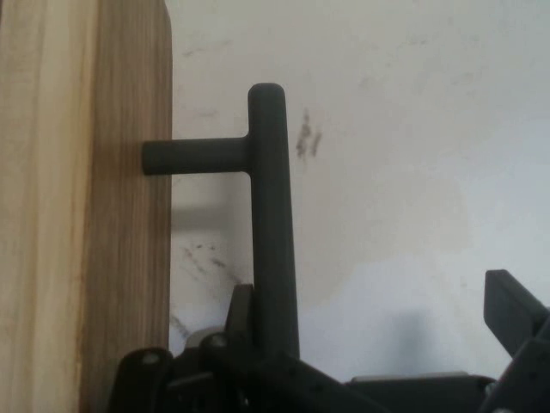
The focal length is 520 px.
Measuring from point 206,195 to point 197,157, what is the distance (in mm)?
79

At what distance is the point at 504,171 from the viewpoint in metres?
0.26

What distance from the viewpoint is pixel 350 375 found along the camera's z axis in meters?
0.24

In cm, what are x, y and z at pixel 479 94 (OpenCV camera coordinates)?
(10.7, -5.9, 27.6)

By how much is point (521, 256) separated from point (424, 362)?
0.07 meters

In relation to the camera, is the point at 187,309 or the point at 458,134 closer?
the point at 187,309

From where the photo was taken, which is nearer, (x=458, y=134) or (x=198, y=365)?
(x=198, y=365)

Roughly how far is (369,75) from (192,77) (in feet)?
0.31

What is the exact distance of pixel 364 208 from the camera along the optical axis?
0.26 meters

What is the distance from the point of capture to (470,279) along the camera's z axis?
24.9 centimetres

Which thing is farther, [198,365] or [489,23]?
[489,23]

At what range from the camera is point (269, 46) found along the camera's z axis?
0.29 metres

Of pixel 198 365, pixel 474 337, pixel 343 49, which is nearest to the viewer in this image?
pixel 198 365

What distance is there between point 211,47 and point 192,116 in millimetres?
42

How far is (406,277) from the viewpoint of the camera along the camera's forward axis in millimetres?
250

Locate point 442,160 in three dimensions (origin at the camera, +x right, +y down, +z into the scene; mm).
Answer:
(85, -23, 266)

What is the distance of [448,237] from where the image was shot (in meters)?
0.26

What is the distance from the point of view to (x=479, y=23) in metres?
0.29

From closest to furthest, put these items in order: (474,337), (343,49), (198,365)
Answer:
(198,365)
(474,337)
(343,49)

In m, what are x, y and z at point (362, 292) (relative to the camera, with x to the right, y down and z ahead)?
(0.041, 0.042, 0.249)

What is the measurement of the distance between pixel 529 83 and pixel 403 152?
7.8cm

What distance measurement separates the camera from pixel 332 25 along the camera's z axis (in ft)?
0.95

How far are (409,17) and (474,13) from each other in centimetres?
3.6
